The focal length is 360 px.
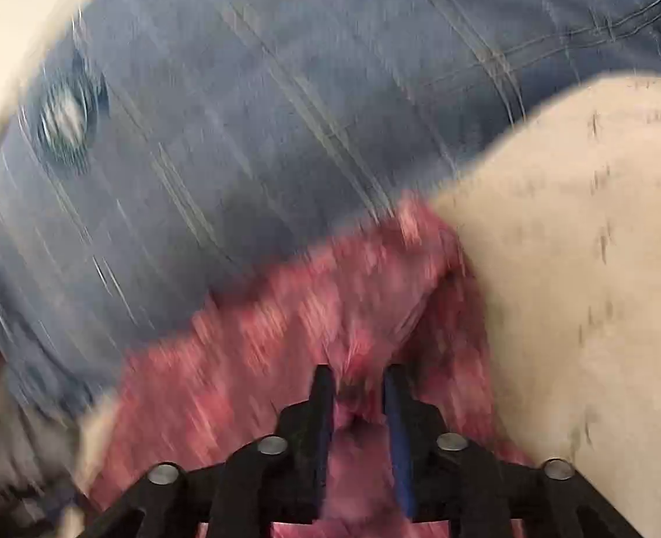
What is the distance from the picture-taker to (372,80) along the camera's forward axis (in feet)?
0.92

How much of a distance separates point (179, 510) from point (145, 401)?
281 mm

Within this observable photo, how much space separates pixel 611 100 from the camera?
7.32 inches

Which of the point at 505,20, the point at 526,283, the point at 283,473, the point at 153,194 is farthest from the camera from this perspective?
the point at 153,194

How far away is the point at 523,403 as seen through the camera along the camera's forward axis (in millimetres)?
132

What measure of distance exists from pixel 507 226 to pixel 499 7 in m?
0.21

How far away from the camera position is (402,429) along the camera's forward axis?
0.281ft

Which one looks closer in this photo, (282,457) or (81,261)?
(282,457)

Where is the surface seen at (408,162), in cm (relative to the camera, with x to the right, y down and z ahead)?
(6.8, -9.5, 30.4)

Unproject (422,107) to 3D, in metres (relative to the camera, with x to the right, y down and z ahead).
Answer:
(0.077, -0.140, 0.281)

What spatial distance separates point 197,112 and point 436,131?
224 millimetres

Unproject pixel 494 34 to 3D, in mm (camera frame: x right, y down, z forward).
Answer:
(139, -205, 239)

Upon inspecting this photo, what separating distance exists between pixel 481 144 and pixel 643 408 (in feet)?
0.82

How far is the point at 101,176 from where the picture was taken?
13.24 inches

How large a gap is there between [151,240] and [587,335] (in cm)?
38.7

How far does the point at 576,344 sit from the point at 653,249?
6.4 centimetres

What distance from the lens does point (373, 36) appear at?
0.861 feet

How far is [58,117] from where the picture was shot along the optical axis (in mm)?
319

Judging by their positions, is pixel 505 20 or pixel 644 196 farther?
pixel 505 20

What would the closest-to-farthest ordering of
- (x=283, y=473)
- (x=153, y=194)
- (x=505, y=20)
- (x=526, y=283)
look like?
(x=283, y=473), (x=526, y=283), (x=505, y=20), (x=153, y=194)

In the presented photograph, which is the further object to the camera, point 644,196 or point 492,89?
point 492,89

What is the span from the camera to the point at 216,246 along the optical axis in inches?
13.89

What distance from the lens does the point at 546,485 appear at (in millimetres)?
58
